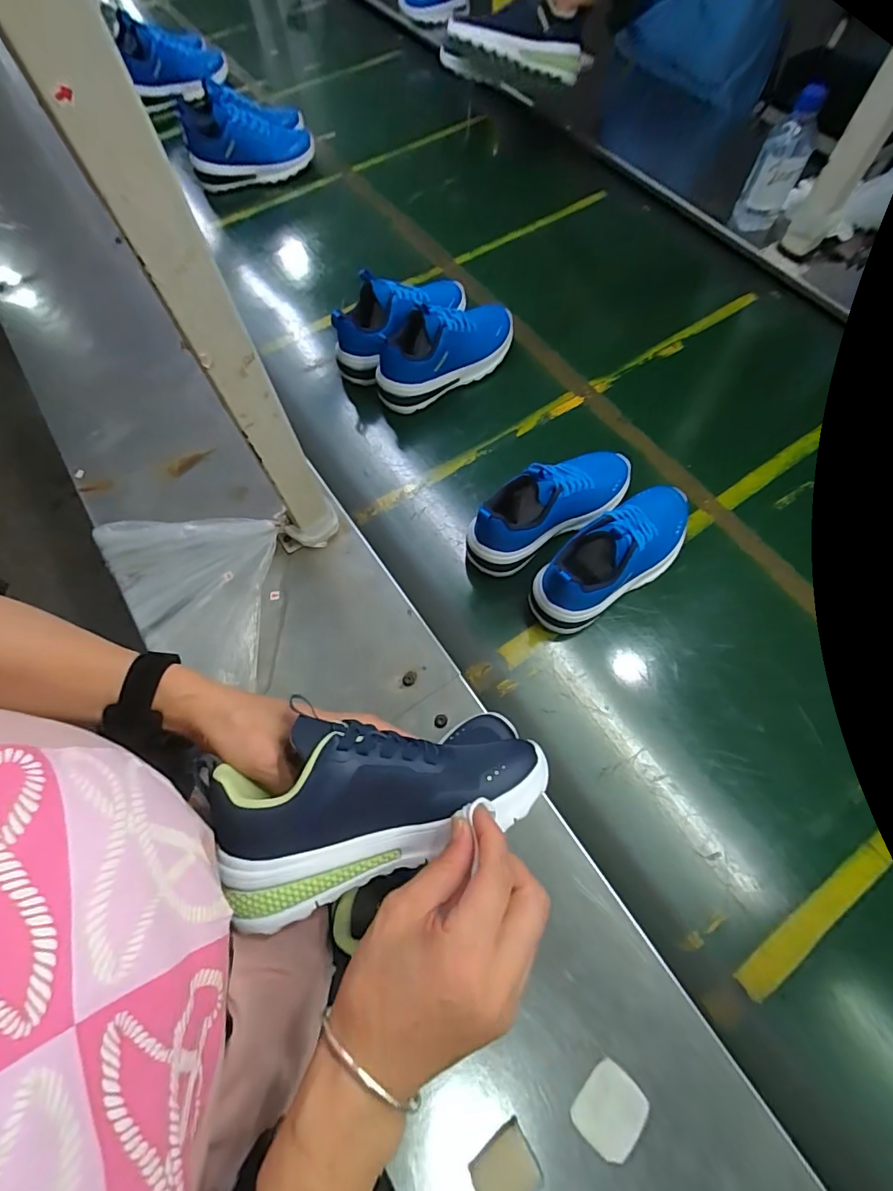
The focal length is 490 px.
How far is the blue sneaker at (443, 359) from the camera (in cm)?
69.2
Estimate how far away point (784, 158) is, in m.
0.726
